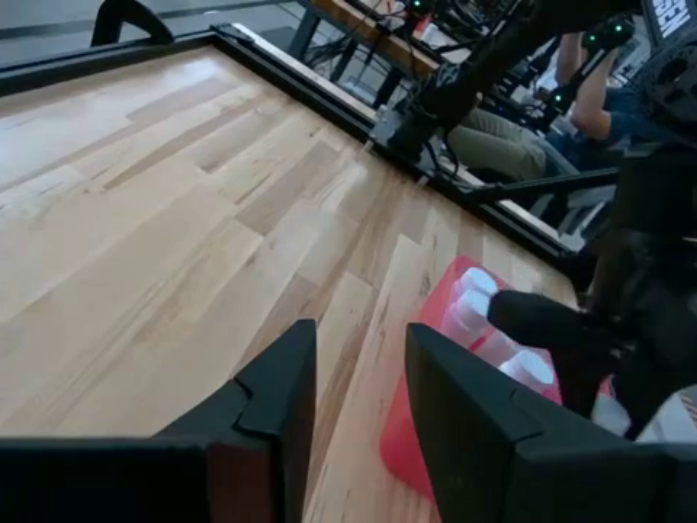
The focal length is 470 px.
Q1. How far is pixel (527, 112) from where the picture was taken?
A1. 222.8 cm

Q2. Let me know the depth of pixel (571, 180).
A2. 75.7 cm

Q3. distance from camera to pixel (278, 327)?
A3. 39.2 cm

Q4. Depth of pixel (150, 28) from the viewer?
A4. 61.8 cm

